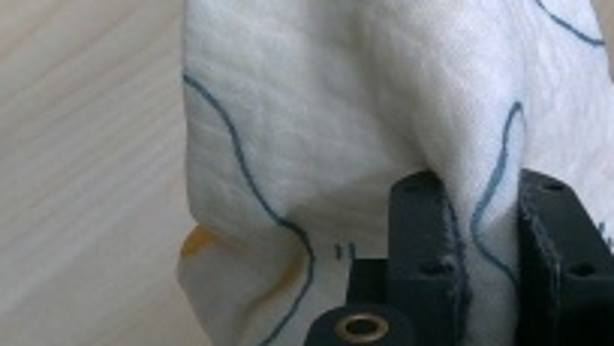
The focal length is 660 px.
Input: I need the actual distance from the cloth near x=383, y=79 to the spot at x=52, y=176, not the on-screen one. I need it in centimetres. Reply in plain English.
Output: Taking depth into account, the cloth near x=383, y=79 and the spot at x=52, y=176 are 18.2 cm apart.
Input: What's the range from the camera to the spot at x=248, y=248, in centimetres? Reply in plain English.
Output: The scene depth at the spot at x=248, y=248 is 13.4 cm.
Input: I need to know which of the cloth near x=383, y=79 and the spot at x=52, y=176 is farther from the camera. Reply in plain English.
Output: Out of the cloth near x=383, y=79 and the spot at x=52, y=176, the one further from the camera is the spot at x=52, y=176.
Input: Estimate the true distance between the spot at x=109, y=239 and the spot at x=142, y=314. I need it in centimetres. Reply in plain English.
Output: The 3D distance between the spot at x=109, y=239 and the spot at x=142, y=314 comes to 3.0 cm.
Input: Based on this photo, what's the distance between the spot at x=272, y=94 and the spot at x=248, y=248, in centimetres? Reply in plain English.
Output: The spot at x=272, y=94 and the spot at x=248, y=248 sit about 3.6 cm from each other.
Input: depth from camera for the spot at x=142, y=314
I need it in centimetres. Reply in plain English.
Output: The picture puts the spot at x=142, y=314 at a depth of 23.3 cm.
Input: For my depth test, please say which of the spot at x=109, y=239 and the spot at x=248, y=236 is the farther object. Reply in plain English.
Output: Between the spot at x=109, y=239 and the spot at x=248, y=236, the object deeper in the scene is the spot at x=109, y=239.
Input: Report the depth value at the spot at x=7, y=317. I need it in centimetres. Reply in plain English.
Output: From the viewpoint of this photo, the spot at x=7, y=317 is 22.5 cm away.
